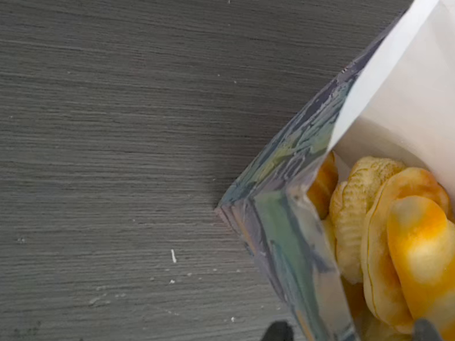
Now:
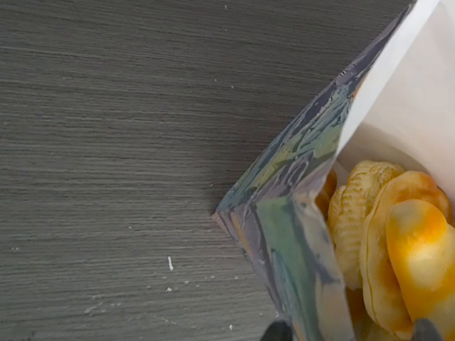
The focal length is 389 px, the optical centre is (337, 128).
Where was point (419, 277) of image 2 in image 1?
[419, 272]
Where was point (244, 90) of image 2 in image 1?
[246, 85]
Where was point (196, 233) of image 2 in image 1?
[199, 226]
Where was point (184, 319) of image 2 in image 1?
[187, 310]
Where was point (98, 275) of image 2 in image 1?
[102, 267]
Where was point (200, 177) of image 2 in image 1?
[203, 171]
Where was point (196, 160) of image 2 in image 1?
[199, 155]
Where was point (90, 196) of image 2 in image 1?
[95, 189]
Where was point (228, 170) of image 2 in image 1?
[231, 164]
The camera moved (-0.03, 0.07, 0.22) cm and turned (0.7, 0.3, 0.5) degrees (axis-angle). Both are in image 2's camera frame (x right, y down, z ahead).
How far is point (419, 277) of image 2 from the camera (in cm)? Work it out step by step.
Same point in image 1: (419, 272)
Lens distortion: small, but non-square pixels can throw off triangulation
Estimated depth ≈ 19.6 cm
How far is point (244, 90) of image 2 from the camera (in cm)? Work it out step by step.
Same point in image 1: (246, 85)
Lens distortion: small
Corrected for the turn = (246, 85) rotated by (-0.7, -0.3, -0.5) degrees = (244, 91)
Disparity in y = 91 - 90 = 1 px, too small to triangulate
Estimated depth ≈ 34.5 cm
